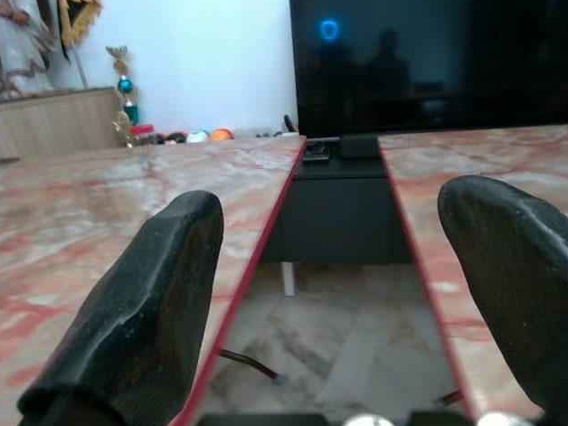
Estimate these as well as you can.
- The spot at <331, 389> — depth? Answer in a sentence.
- Its depth is about 108.7 centimetres.
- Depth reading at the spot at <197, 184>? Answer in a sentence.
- It's roughly 66.9 centimetres from the lens.
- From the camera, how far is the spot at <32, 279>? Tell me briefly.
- Roughly 39.4 centimetres from the viewpoint.
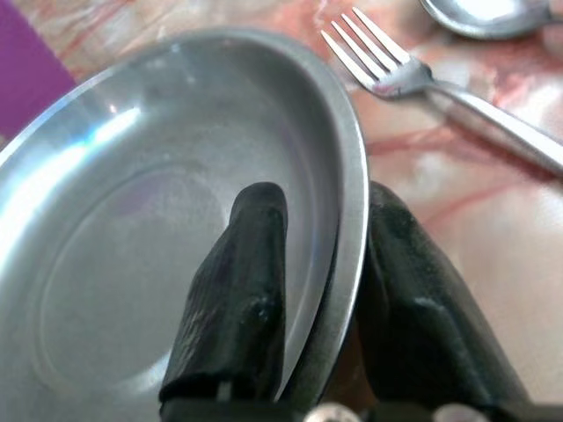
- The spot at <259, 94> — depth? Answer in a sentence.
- Its depth is about 14.5 centimetres.
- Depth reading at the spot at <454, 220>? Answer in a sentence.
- It's roughly 9.8 centimetres from the lens.
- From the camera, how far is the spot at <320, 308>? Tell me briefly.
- Roughly 6.7 centimetres from the viewpoint.
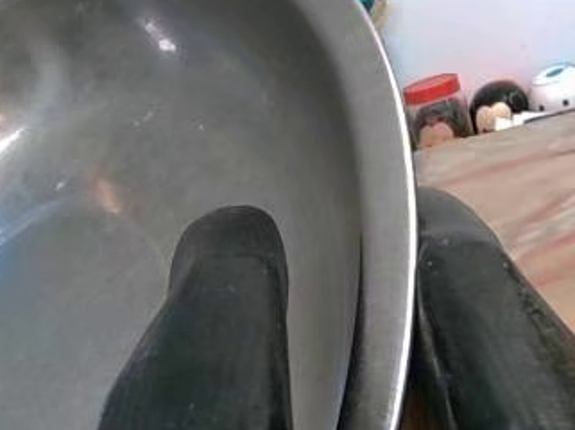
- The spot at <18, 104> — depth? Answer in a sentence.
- Its depth is about 18.9 centimetres.
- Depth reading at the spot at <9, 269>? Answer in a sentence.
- It's roughly 18.0 centimetres from the lens.
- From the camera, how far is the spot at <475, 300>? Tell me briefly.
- Roughly 6.8 centimetres from the viewpoint.
